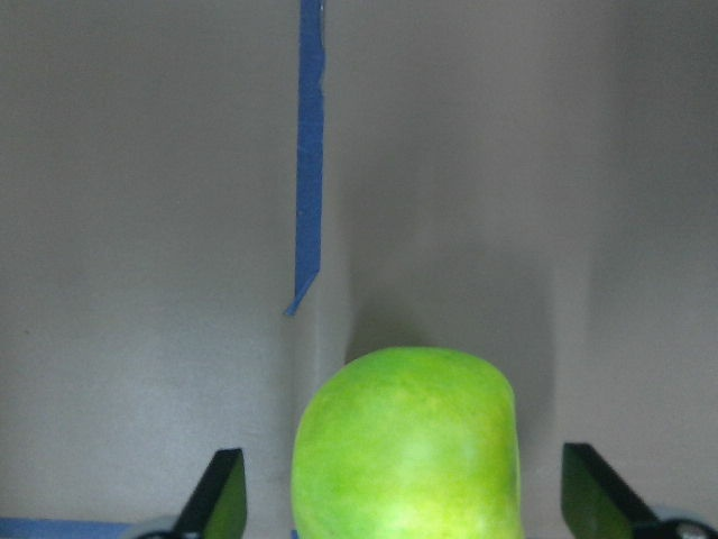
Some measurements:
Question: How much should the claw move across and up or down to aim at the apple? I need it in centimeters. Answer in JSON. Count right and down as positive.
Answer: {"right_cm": 0.2, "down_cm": -0.5}

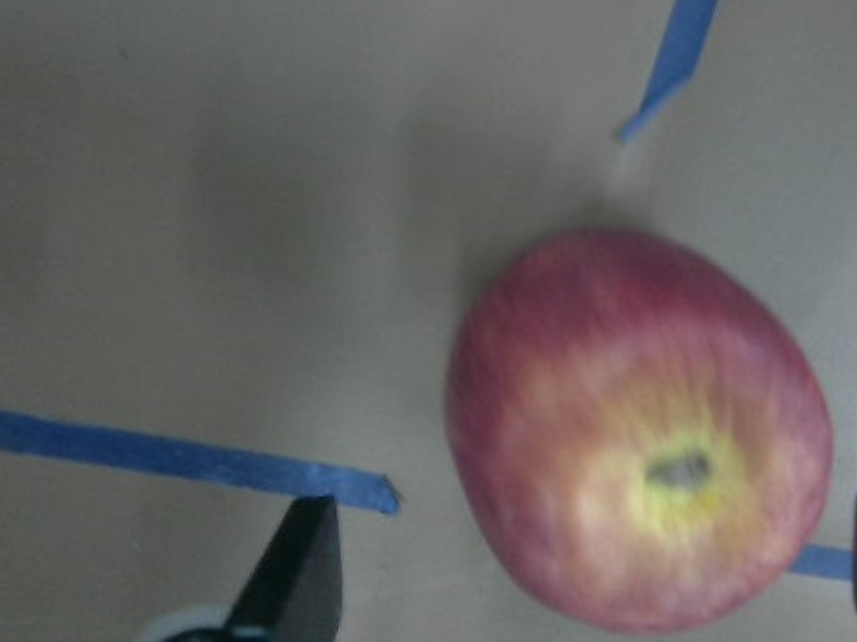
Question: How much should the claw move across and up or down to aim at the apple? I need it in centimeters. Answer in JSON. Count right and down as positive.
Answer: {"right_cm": 0.9, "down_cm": -1.8}

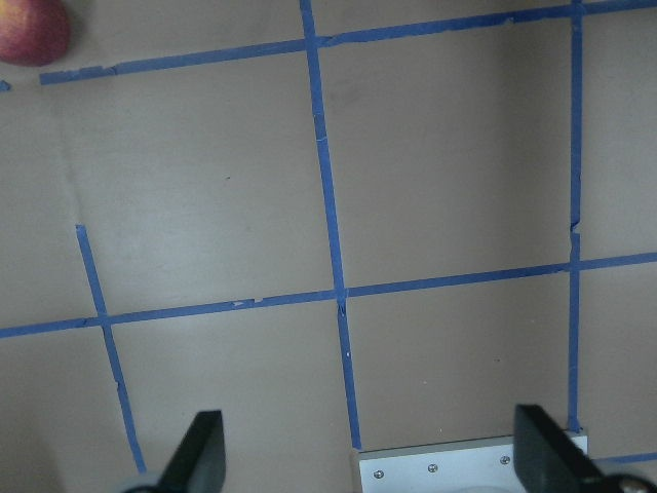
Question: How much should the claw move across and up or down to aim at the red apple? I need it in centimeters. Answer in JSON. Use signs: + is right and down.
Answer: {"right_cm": -24.7, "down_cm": -20.6}

